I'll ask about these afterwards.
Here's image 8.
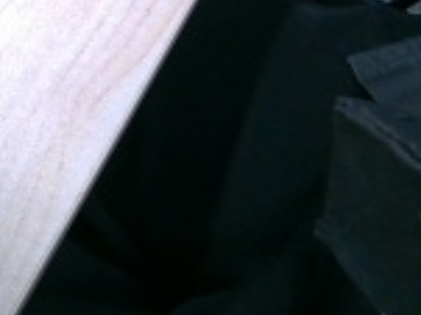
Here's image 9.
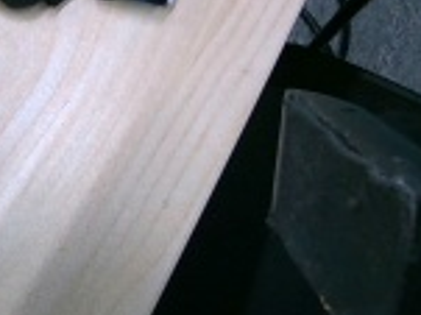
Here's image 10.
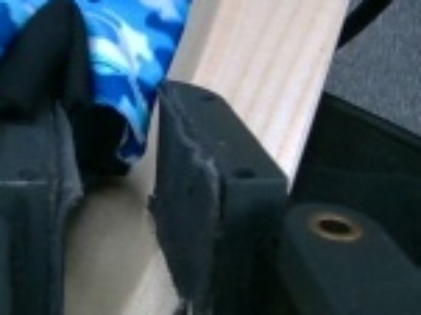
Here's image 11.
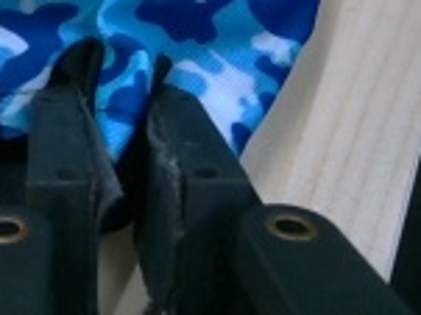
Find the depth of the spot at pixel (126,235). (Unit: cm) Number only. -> 10
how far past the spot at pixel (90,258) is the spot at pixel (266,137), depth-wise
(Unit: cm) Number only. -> 5
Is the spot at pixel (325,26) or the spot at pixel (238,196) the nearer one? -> spot at pixel (238,196)
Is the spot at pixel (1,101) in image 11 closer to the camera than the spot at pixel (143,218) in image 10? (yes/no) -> Yes.
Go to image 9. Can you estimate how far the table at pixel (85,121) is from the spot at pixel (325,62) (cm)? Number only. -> 30
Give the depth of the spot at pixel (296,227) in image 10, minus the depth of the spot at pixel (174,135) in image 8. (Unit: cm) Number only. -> -19
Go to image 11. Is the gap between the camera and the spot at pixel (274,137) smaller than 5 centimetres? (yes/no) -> No.
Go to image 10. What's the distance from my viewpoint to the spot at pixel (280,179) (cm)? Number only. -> 7
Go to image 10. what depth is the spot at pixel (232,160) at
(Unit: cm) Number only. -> 8
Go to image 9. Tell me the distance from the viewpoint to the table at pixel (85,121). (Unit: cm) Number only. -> 14
